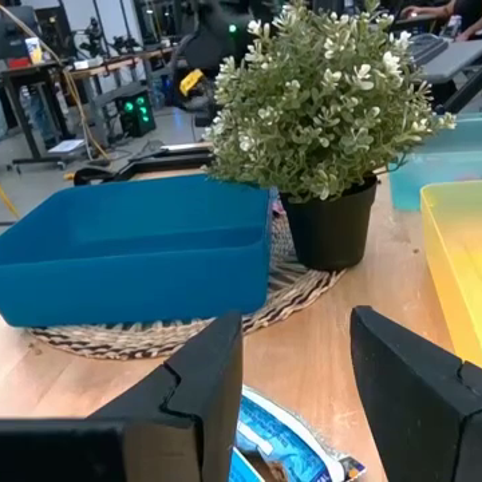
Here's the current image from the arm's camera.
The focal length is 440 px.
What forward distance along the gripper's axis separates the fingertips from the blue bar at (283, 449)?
~7.8 centimetres

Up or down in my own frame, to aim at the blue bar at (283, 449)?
down

